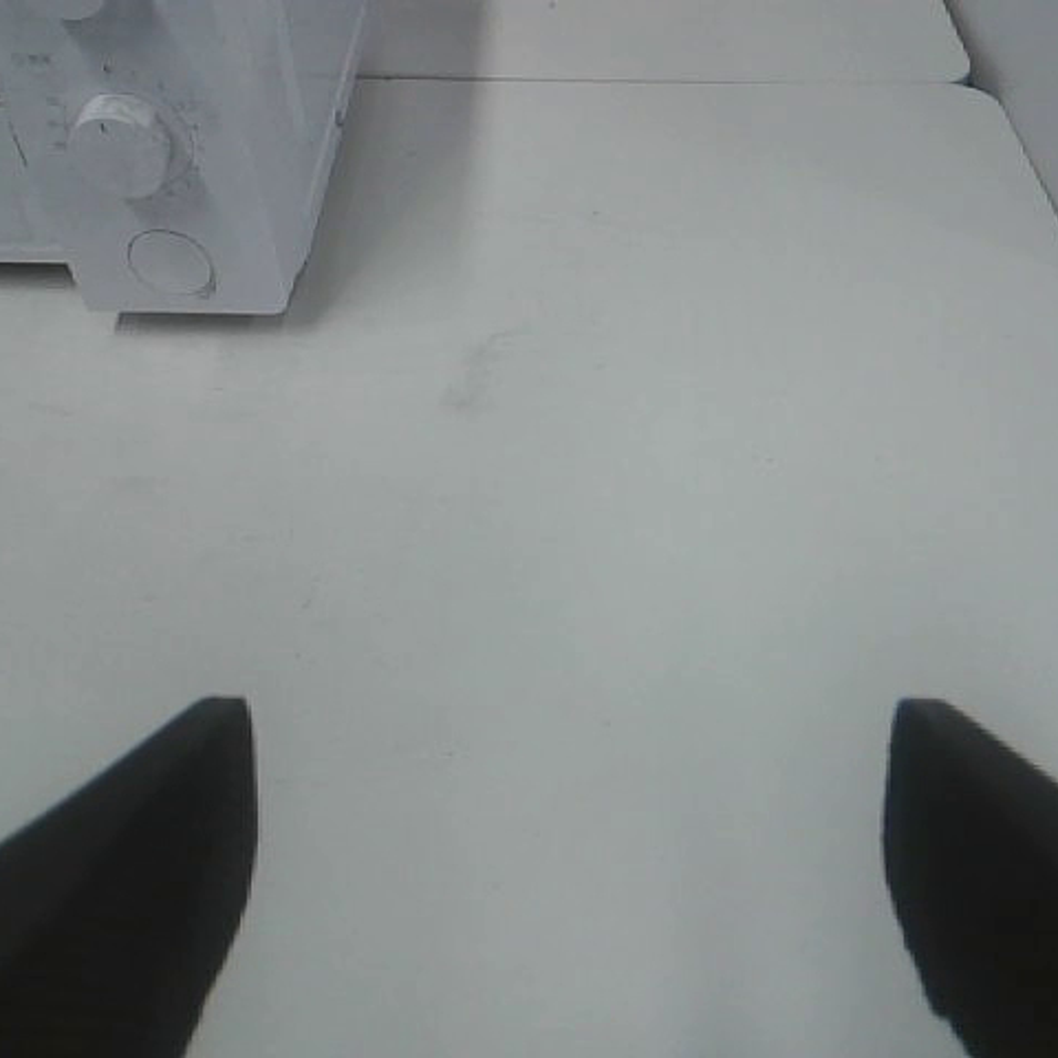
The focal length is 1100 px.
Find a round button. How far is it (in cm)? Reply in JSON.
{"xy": [173, 265], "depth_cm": 49.4}
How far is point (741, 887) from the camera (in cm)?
35.6
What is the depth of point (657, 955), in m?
0.341
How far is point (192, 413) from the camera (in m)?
0.496
